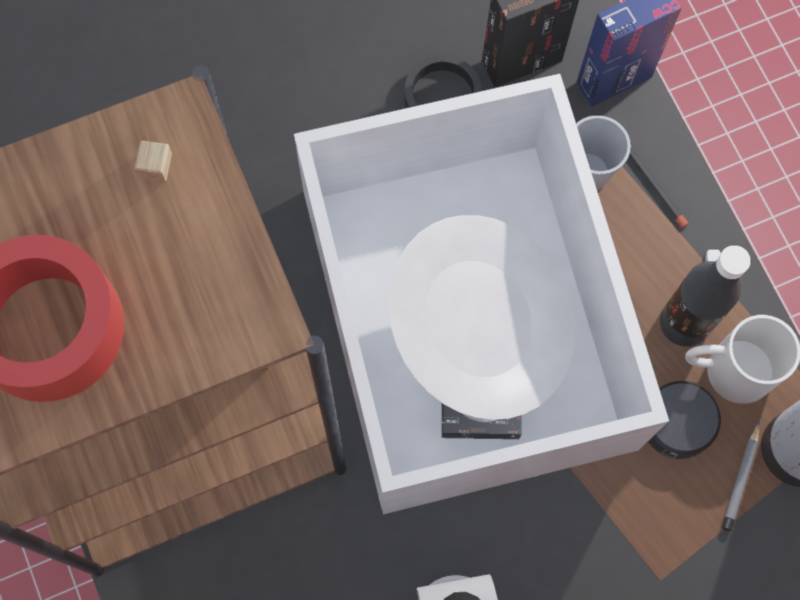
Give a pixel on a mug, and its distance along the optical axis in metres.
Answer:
(756,356), 1.524 metres

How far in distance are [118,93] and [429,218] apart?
0.417 m

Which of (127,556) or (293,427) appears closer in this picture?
(293,427)

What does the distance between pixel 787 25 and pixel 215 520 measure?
146.0 centimetres

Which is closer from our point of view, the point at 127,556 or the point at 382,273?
the point at 127,556

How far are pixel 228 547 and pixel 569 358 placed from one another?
1.424ft

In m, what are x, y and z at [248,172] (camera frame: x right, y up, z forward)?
(-0.184, 0.155, 1.588)

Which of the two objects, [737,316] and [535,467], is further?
[737,316]

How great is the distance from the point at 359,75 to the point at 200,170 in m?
0.668

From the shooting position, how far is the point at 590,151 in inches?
62.56

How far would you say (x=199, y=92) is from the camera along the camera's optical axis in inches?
39.79

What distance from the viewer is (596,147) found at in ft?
5.178

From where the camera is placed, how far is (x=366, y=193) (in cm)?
157.8

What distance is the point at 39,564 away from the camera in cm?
206.0

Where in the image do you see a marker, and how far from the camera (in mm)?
(741,480), 1475 mm

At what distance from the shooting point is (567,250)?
1553mm

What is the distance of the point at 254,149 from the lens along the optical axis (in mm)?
1597

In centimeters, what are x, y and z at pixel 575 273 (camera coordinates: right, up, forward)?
(20.6, 3.1, 153.9)

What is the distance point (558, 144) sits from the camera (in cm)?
147.0
